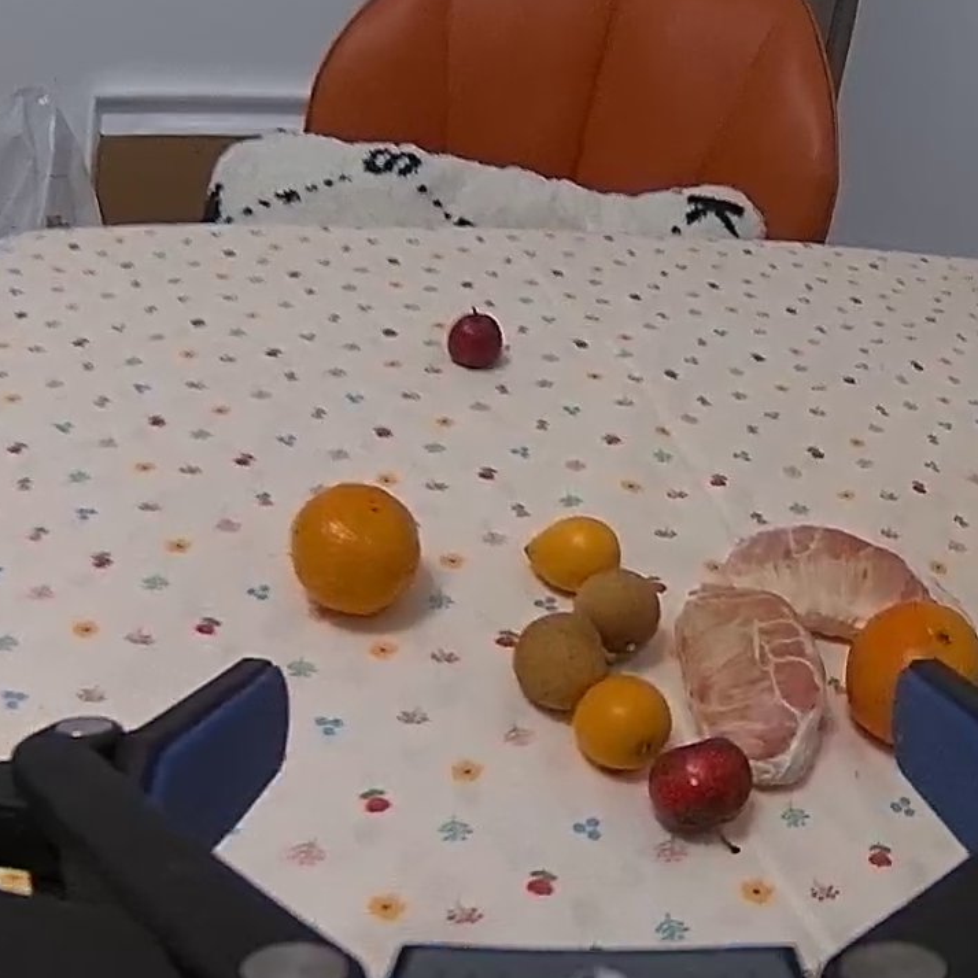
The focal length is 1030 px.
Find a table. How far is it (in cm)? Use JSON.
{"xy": [84, 391], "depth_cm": 37.3}
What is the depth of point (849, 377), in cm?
48.0
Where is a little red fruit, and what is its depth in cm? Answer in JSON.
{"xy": [698, 782], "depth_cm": 23.3}
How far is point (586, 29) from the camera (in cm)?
88.5
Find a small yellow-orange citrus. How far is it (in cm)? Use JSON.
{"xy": [574, 552], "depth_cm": 31.1}
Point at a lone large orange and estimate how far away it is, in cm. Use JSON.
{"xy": [354, 547], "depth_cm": 27.8}
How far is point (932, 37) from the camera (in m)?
1.572
